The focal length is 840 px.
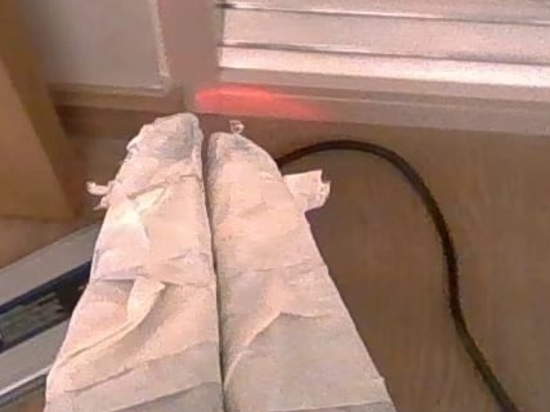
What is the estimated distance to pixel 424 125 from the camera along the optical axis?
86.4 cm

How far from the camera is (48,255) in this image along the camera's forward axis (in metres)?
0.733

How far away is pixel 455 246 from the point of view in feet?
2.686

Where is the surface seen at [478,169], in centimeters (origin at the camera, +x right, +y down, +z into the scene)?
(18.6, -3.6, 85.2)

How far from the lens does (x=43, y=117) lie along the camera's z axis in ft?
2.102

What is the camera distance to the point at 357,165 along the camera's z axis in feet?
2.772

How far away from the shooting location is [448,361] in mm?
775

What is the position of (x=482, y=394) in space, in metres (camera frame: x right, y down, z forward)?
(0.169, 0.159, 0.766)

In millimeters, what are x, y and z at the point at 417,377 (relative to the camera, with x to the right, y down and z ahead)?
(117, 147, 768)

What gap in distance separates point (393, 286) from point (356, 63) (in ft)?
0.681

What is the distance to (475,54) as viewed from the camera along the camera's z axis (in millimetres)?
817

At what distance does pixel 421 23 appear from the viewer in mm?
829

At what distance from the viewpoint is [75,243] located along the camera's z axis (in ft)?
2.423
